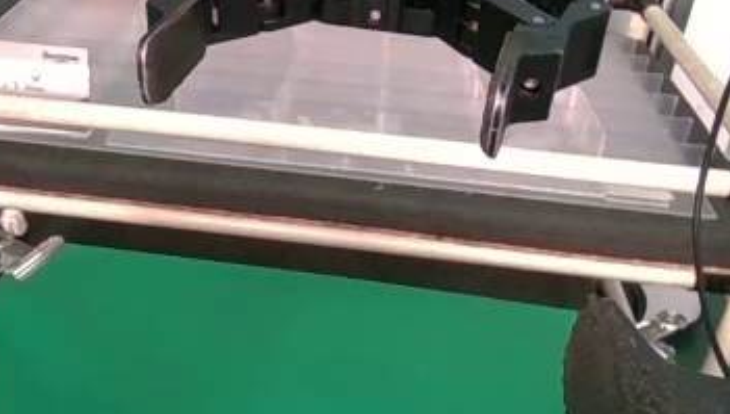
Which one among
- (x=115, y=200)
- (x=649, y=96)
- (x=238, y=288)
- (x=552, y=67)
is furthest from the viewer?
(x=649, y=96)

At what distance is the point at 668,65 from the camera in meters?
1.444

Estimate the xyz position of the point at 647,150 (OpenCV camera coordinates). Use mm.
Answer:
(332, -64, 1150)

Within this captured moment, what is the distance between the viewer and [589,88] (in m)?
1.314

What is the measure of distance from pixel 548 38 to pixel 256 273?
22.45 inches

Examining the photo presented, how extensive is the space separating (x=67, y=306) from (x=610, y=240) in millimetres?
601

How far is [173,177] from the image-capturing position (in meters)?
1.040

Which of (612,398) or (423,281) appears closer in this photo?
(612,398)

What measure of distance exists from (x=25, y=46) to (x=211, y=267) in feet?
1.469

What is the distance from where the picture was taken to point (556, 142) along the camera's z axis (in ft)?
3.675

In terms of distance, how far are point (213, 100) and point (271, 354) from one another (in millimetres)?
494

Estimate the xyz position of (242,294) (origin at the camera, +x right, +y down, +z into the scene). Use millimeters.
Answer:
(-108, 76, 780)

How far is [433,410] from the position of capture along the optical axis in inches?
27.22

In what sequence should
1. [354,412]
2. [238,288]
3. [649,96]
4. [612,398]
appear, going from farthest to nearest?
[649,96]
[238,288]
[354,412]
[612,398]

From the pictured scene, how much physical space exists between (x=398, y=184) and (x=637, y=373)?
907 mm

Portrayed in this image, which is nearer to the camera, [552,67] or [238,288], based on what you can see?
[552,67]

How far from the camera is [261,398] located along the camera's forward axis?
67.2cm

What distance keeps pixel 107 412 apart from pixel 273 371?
13.5cm

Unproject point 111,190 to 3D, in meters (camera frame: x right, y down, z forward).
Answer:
(-0.302, -0.020, 1.048)

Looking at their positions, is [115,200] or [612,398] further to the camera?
[115,200]

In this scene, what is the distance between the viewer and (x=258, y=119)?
1094 mm

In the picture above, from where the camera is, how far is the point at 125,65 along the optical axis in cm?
118.0

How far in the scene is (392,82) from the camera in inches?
49.78
